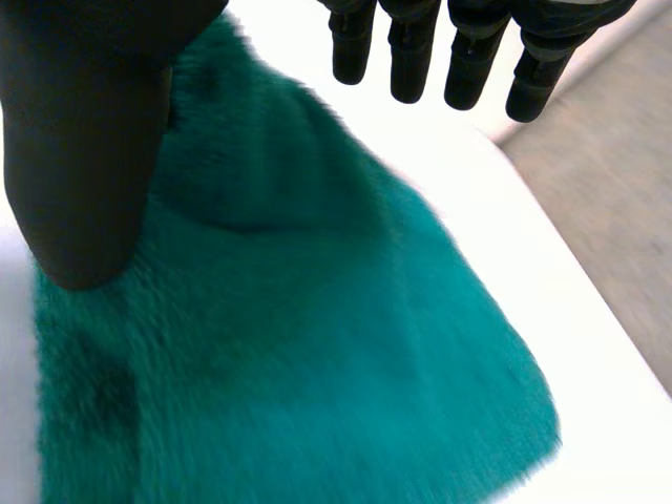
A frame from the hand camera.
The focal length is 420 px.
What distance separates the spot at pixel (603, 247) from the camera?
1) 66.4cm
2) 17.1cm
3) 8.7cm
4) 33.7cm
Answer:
1) 66.4cm
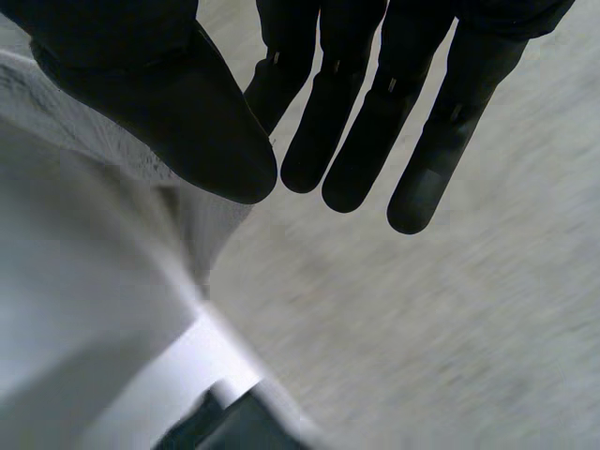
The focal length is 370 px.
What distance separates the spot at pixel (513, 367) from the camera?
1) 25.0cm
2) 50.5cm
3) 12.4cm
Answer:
2) 50.5cm
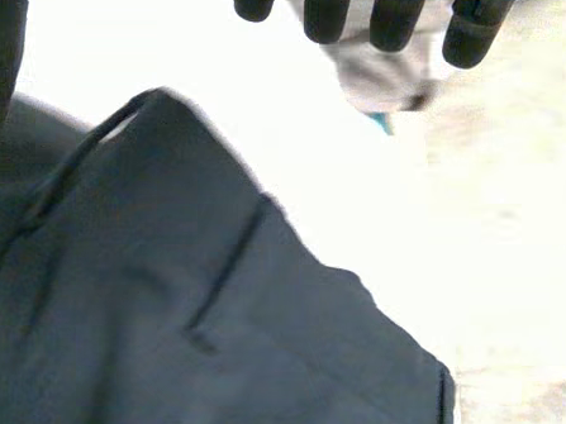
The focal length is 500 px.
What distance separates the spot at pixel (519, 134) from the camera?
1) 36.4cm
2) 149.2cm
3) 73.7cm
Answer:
3) 73.7cm
